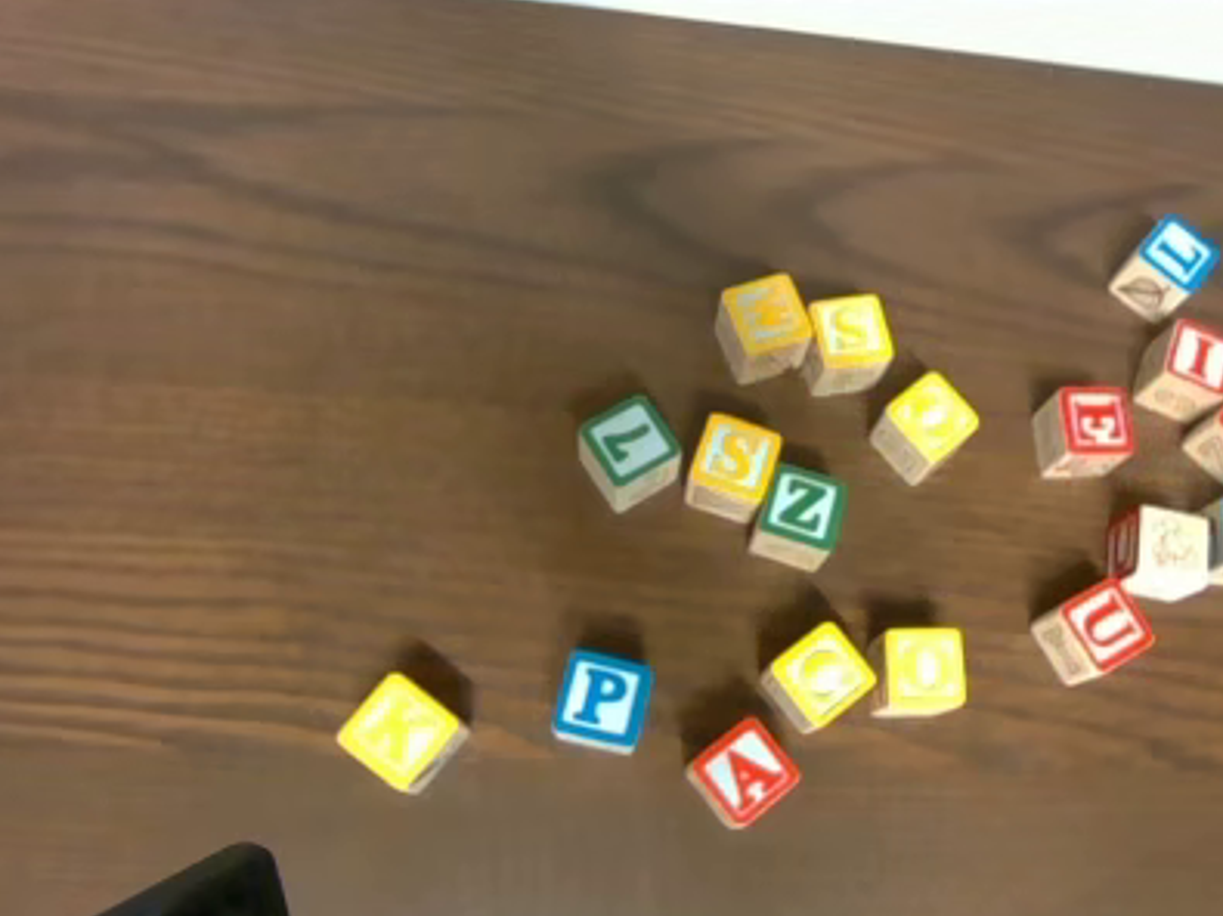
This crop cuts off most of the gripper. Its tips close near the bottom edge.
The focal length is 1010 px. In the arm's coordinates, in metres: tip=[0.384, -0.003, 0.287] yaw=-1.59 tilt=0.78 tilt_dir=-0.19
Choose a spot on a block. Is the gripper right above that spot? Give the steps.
Block: pixel (400, 734)
Spot straight below the gripper: (631, 879)
Offset right in the image ≈ -0.082 m
Offset up in the image ≈ 0.046 m
Image right, in the arm's axes = (cos(yaw), sin(yaw)) = (cos(-1.59), sin(-1.59)) = (-0.019, -1.000)
Image up, in the arm's axes = (-sin(yaw), cos(yaw)) = (1.000, -0.019)
Move = offset right × image right + offset up × image up = -0.082 × (-0.019, -1.000) + 0.046 × (1.000, -0.019) = (0.048, 0.081) m
Target = tip + move = (0.384, -0.003) + (0.048, 0.081) = (0.432, 0.078) m
Length of the move = √(0.048² + 0.081²) = 0.094 m
Lined up (within 0.02 m)? 0.094 ≥ 0.02, so no
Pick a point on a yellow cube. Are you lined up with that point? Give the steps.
Yellow cube: pixel (822, 676)
Spot straight below the gripper: (631, 879)
Offset right in the image ≈ 0.065 m
Offset up in the image ≈ 0.072 m
Image right, in the arm's axes = (cos(yaw), sin(yaw)) = (cos(-1.59), sin(-1.59)) = (-0.019, -1.000)
Image up, in the arm's axes = (-sin(yaw), cos(yaw)) = (1.000, -0.019)
Move = offset right × image right + offset up × image up = 0.065 × (-0.019, -1.000) + 0.072 × (1.000, -0.019) = (0.071, -0.066) m
Target = tip + move = (0.384, -0.003) + (0.071, -0.066) = (0.455, -0.069) m
Length of the move = √(0.071² + (-0.066)²) = 0.097 m
Lined up (within 0.02 m)? 0.097 ≥ 0.02, so no
